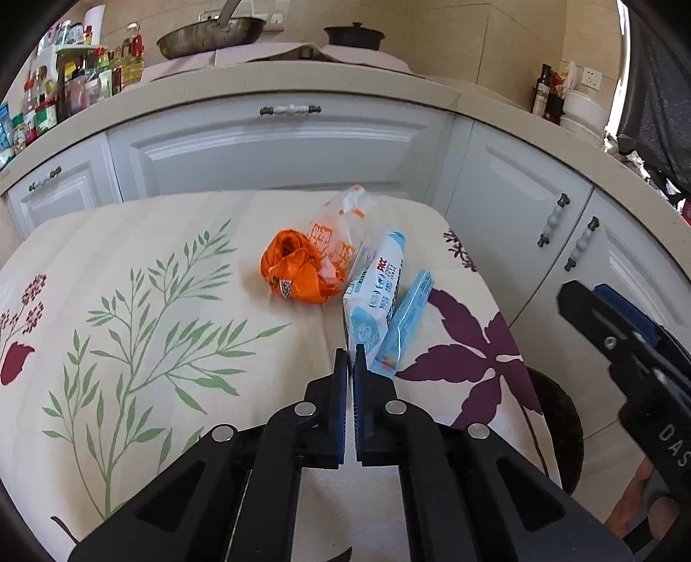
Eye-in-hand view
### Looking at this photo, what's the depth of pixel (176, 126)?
around 34.9 centimeters

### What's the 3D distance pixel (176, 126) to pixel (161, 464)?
around 52.9 centimeters

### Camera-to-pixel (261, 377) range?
around 13.6 centimeters

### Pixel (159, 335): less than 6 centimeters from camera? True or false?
false

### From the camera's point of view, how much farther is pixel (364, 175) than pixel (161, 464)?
around 50.2 centimeters

